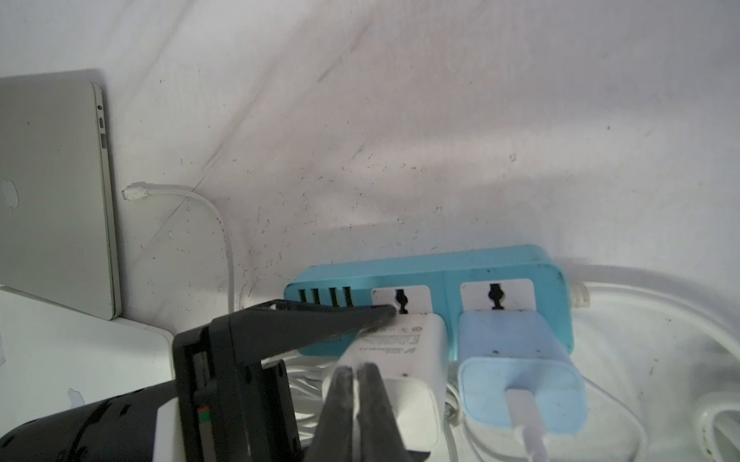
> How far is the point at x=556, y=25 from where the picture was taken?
0.149 meters
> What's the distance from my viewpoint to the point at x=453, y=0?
0.159 meters
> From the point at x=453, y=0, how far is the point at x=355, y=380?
0.185 meters
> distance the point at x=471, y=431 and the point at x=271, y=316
0.156 meters
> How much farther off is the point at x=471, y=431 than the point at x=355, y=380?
0.106 meters
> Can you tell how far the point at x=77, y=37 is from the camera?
0.243 meters
